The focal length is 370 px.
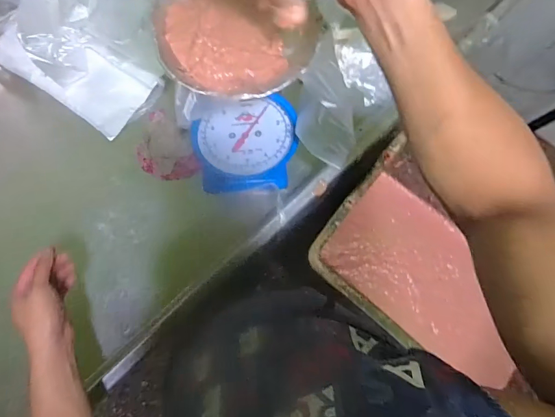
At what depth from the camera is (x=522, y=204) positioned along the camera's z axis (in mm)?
371

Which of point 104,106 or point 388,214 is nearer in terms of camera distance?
point 104,106

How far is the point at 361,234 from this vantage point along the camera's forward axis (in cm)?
113.8

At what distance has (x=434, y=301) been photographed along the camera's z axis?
1.149 meters

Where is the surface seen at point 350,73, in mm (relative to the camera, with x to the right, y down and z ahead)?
(162, -311, 852)

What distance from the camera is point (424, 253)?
1.152 meters

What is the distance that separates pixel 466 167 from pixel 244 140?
1.388 feet

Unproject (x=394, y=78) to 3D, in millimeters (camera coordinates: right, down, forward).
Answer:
(123, -141, 407)

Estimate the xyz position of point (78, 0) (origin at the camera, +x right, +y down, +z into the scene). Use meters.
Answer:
(-0.443, -0.464, 0.744)

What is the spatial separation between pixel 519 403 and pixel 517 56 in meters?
1.802

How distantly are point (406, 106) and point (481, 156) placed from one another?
0.086 m

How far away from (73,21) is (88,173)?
1.138ft

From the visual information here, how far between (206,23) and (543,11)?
153.5cm

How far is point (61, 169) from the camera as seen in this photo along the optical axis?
765 mm

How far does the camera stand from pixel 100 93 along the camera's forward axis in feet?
2.709

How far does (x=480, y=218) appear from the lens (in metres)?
0.393

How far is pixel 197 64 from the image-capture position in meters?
0.527

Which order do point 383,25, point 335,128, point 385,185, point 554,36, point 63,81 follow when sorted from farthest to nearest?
1. point 554,36
2. point 385,185
3. point 63,81
4. point 335,128
5. point 383,25

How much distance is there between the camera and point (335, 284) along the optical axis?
755mm

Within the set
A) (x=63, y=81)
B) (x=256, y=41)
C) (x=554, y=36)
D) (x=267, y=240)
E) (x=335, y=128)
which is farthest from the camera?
(x=554, y=36)

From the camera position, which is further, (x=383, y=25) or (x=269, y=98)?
(x=269, y=98)

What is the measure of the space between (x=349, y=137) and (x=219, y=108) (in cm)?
23.6

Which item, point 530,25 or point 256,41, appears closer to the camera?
point 256,41
